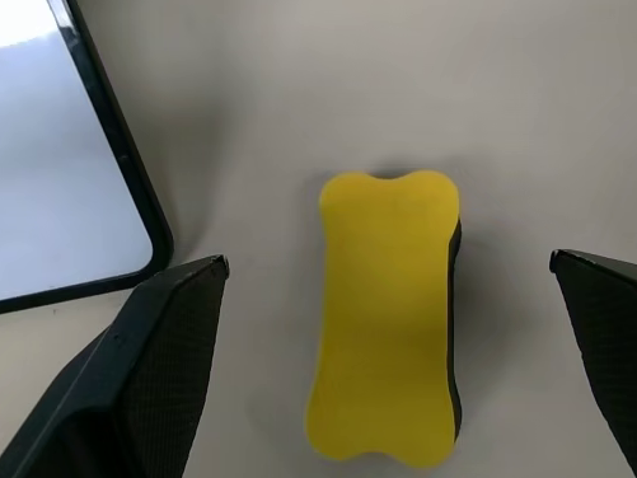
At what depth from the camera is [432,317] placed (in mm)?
115

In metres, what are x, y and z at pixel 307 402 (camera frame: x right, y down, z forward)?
(-0.003, 0.040, 0.124)

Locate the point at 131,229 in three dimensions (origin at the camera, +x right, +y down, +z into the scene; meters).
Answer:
(-0.049, -0.003, 0.134)

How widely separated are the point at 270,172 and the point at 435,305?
0.059 m

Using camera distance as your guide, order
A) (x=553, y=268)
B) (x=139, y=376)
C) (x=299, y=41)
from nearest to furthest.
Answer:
(x=139, y=376), (x=553, y=268), (x=299, y=41)

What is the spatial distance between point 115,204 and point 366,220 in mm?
65

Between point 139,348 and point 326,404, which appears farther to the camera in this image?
point 326,404

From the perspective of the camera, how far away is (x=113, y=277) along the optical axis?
140 mm

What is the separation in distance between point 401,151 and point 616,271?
0.228ft

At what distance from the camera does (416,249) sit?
0.385 ft

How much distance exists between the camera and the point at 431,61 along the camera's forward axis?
13.8 cm

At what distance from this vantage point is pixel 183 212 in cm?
14.4

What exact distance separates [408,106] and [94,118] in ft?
0.266

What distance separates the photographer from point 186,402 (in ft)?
0.255

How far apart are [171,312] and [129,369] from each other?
0.46 inches

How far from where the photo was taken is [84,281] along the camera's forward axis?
0.465 ft

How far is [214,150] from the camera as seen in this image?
14.4 cm

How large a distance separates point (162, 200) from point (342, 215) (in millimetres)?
57

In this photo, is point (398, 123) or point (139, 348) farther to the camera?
point (398, 123)

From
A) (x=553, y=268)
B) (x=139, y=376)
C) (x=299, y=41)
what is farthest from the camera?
(x=299, y=41)

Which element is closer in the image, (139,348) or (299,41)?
(139,348)

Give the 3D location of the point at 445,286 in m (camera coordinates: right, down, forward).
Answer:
(0.030, 0.011, 0.116)

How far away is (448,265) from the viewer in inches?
4.66
